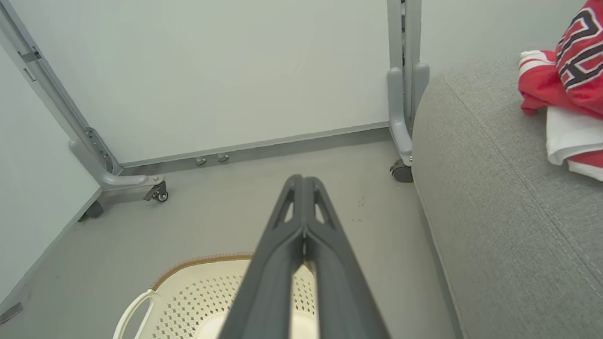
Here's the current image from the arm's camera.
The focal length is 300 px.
Q1. Pixel x=32, y=35: more than 1700 mm from the lens or not? Format: JSON
A1. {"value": false}

Q2. What is the distance between pixel x=68, y=97 and pixel x=32, y=35, measured point to point? Give it in millimetres. Format: JSON
A2. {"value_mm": 184}

Q3. Checking: how far is pixel x=330, y=8 from pixel x=9, y=213? Give it in millimetres. Format: JSON
A3. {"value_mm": 889}

Q4. How much farther from the camera is pixel x=68, y=97 than pixel x=8, y=208? Give it in millimetres. Format: JSON
A4. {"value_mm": 212}

Q5. In this photo, does pixel x=350, y=66 lie less than 400 mm from the point the shot was taken from? Format: JSON
A5. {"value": false}

Q6. Who's farther from the camera here, pixel x=595, y=255 or pixel x=330, y=8? Format: JSON
A6. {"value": "pixel x=330, y=8"}

